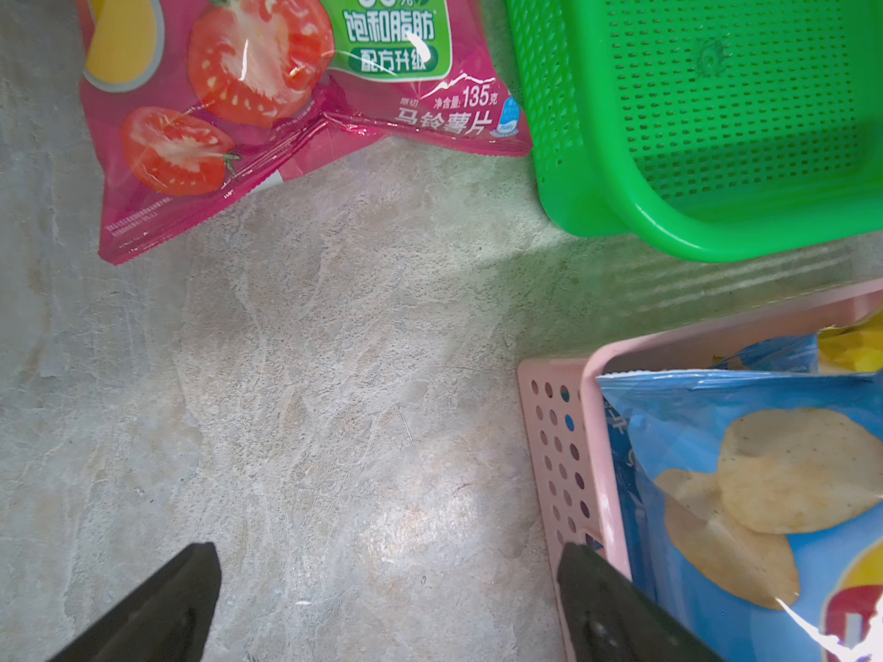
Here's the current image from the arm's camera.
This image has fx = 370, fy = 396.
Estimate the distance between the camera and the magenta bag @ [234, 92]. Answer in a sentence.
The photo places the magenta bag @ [234, 92] at a depth of 136 mm.
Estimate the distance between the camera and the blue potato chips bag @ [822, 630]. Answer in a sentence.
The photo places the blue potato chips bag @ [822, 630] at a depth of 125 mm.
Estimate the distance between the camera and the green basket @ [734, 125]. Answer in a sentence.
The photo places the green basket @ [734, 125] at a depth of 276 mm.
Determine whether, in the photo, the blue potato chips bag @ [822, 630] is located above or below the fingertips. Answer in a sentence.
The blue potato chips bag @ [822, 630] appears below the fingertips in the photo.
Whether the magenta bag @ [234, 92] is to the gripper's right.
No
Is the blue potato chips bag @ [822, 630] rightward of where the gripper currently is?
Yes
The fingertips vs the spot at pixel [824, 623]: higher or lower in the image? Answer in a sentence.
In the image, the fingertips appear higher than the spot at pixel [824, 623].
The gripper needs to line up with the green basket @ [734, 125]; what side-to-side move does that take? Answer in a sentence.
The lateral shift required before the jaws line up with the green basket @ [734, 125] is 256 mm right.
